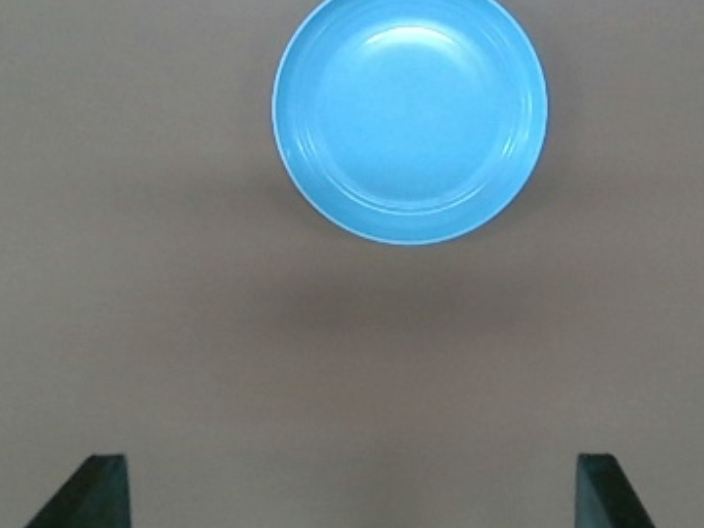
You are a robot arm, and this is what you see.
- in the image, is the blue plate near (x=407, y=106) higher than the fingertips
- Yes.
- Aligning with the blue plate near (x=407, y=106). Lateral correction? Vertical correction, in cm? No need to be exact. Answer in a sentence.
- It needs 1 cm right and 8 cm up.
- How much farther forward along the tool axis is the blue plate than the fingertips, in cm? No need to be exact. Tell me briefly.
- Around 41 cm to go.
